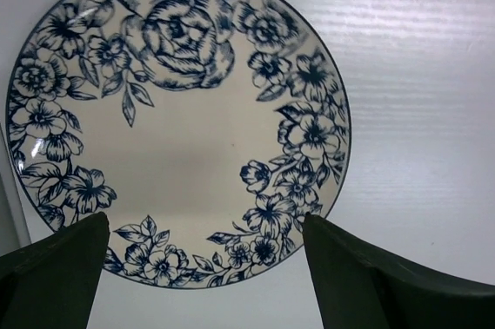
**Question:** Along the gripper's pointing direction, would the blue-white floral plate at (177,126) lie beyond a 5 inches advance? Write 1 for yes and 0 for no.
**Answer:** 0

**Question:** How far is the blue-white floral plate at (177,126) displaced sideways from the gripper fingers, in inches?
**Answer:** It's 0.8 inches left.

